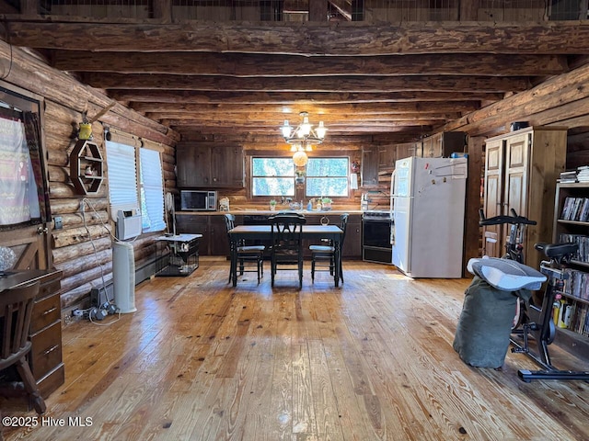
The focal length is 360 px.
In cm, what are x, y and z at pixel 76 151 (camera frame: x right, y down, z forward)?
(-215, -69, 354)

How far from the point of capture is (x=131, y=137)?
5.09 metres

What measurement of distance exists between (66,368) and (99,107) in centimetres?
302

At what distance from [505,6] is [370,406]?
3357 mm

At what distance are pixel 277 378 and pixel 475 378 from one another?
4.43 feet

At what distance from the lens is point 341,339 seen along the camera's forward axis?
3078mm

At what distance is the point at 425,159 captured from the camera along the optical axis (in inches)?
206

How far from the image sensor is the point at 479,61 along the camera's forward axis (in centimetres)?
340

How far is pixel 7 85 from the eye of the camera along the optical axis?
275cm

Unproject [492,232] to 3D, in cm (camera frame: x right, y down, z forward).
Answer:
(235, 15, 424)

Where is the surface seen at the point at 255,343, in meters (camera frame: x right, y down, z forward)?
(-0.33, 1.03, 2.99)

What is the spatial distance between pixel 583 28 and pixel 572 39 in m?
0.09

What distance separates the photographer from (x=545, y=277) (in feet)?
8.11

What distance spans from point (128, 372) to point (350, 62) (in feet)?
10.7

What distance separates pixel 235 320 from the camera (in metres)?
3.54

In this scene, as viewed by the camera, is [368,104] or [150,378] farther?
[368,104]

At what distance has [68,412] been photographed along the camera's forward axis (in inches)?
80.7

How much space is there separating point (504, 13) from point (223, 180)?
517cm

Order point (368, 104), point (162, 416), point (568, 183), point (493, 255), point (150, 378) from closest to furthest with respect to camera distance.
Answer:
1. point (162, 416)
2. point (150, 378)
3. point (568, 183)
4. point (493, 255)
5. point (368, 104)

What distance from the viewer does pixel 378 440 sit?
1.83 m

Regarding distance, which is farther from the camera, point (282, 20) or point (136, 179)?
point (136, 179)

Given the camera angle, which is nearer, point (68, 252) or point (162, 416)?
point (162, 416)

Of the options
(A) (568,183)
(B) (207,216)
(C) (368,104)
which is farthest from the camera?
(B) (207,216)
